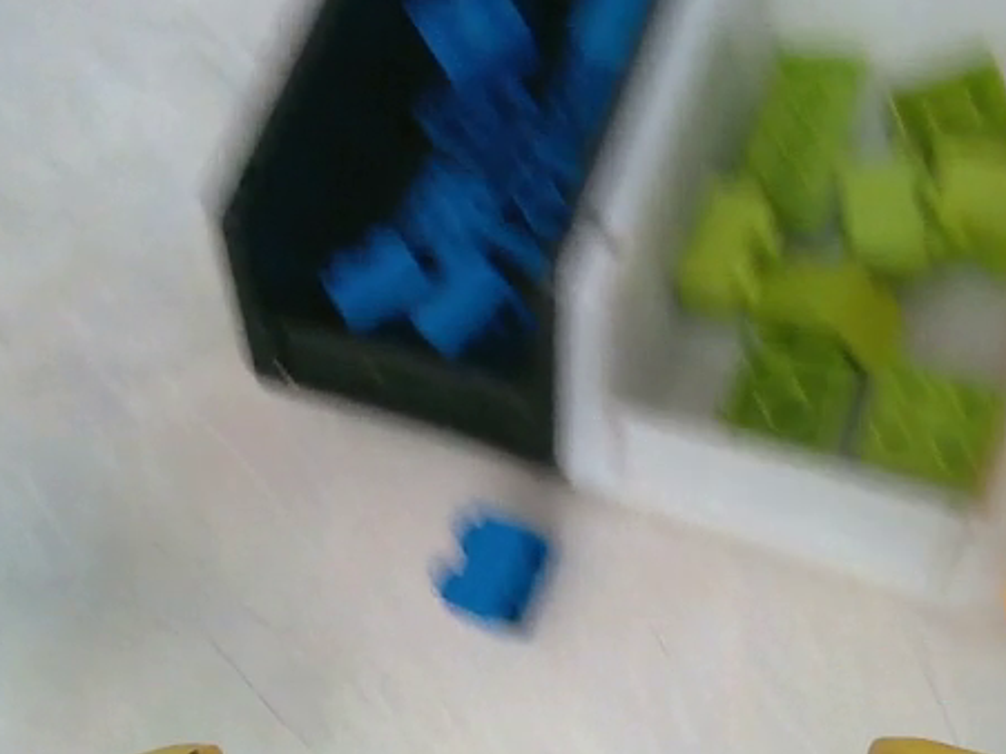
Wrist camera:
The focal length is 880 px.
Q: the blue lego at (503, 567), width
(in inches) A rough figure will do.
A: 1
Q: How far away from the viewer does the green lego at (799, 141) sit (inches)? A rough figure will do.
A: 11
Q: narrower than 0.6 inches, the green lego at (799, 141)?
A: no
